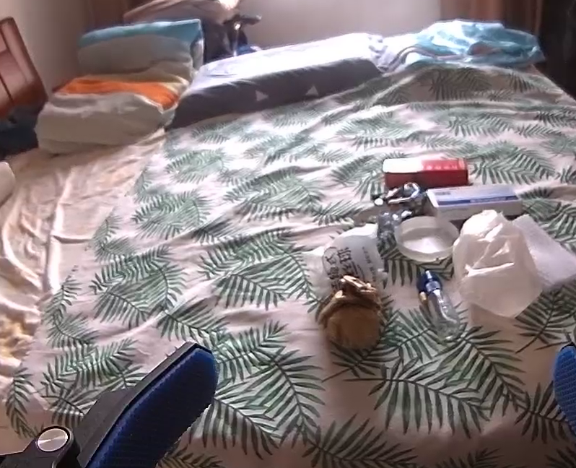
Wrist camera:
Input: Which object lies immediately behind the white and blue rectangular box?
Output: The red cylindrical object
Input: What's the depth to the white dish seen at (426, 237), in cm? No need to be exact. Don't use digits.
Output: Sixty centimetres
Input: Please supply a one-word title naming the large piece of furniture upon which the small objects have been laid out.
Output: Bed
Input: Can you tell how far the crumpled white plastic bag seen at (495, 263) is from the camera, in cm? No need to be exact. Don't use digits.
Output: Forty-four centimetres
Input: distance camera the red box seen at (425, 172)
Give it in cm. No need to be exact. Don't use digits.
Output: Seventy centimetres
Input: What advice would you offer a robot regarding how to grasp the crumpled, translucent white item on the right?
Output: Pinch it gently
